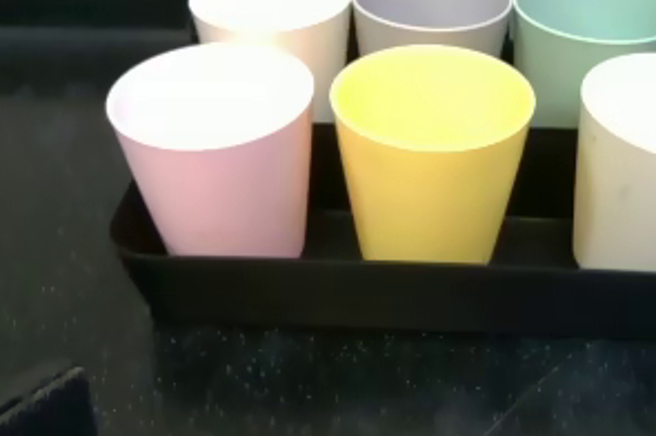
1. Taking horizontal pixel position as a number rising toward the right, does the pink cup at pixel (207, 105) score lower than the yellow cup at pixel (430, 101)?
yes
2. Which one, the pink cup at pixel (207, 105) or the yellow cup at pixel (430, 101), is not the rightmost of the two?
the pink cup
